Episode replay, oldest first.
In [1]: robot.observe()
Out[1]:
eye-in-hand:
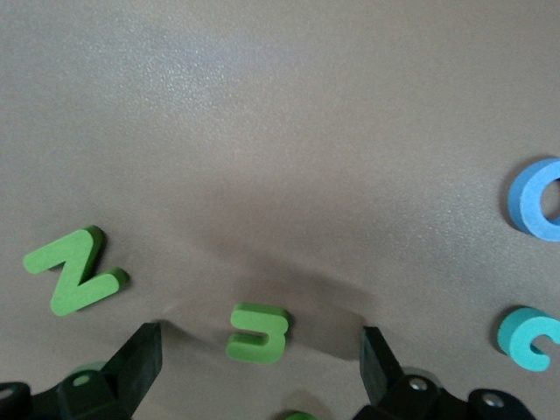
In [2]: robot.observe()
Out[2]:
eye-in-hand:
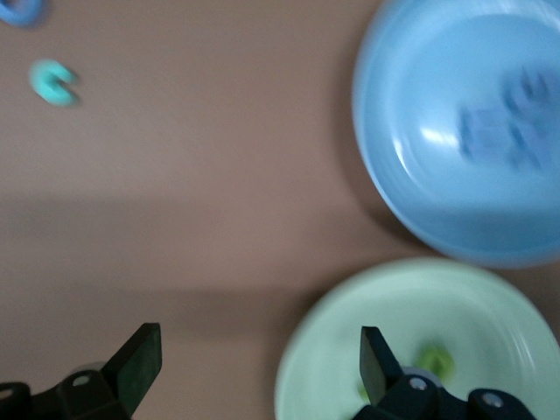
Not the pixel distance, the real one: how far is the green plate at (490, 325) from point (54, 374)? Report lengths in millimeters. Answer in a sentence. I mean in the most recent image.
It comes to 325 mm.
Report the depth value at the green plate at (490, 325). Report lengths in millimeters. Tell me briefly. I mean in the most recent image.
About 243 mm from the camera.
